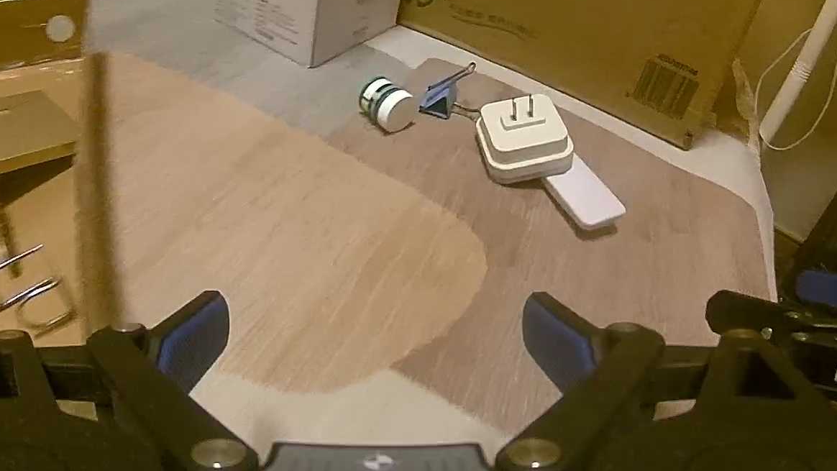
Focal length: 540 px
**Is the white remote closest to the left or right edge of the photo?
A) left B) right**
B)

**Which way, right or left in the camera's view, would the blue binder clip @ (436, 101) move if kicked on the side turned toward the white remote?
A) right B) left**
B)

